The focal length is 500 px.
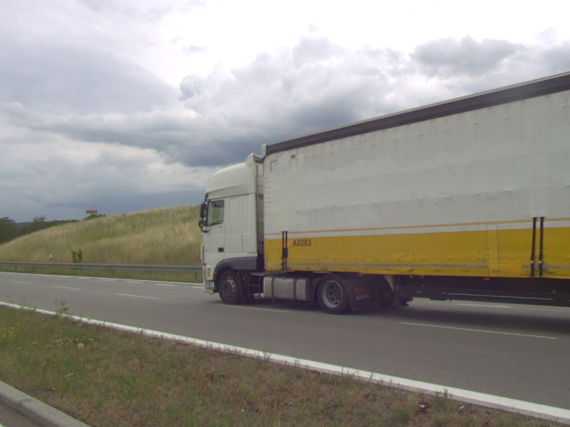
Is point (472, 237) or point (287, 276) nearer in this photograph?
point (472, 237)

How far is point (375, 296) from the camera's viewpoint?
10150 mm

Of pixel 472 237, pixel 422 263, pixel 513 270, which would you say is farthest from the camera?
pixel 422 263

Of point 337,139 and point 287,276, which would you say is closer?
point 337,139

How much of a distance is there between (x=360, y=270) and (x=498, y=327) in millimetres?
2964

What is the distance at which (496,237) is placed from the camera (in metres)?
8.32

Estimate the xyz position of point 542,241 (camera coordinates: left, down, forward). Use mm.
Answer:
(-4127, 436, 7776)

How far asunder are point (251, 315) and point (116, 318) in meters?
2.93

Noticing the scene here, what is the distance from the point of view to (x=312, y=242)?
37.5 ft

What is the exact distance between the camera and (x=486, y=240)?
27.7 feet

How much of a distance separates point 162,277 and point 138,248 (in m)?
11.6

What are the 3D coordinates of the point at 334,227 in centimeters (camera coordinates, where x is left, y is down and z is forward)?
(-110, 31, 1094)

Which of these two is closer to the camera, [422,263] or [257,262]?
[422,263]

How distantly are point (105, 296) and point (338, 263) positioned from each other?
1017 cm

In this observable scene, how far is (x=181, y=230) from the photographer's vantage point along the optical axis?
45400 millimetres

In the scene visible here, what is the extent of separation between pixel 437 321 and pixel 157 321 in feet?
18.4

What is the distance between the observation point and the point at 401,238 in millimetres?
9670

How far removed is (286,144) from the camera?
12.2 meters

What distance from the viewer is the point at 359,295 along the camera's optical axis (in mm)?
10695

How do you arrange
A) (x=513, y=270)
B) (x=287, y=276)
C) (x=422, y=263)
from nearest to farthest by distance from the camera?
(x=513, y=270) → (x=422, y=263) → (x=287, y=276)

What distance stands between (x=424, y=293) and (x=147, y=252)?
29.2 metres

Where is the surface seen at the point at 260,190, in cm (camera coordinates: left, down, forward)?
(59, -57, 1287)

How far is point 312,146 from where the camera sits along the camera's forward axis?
11.5 metres
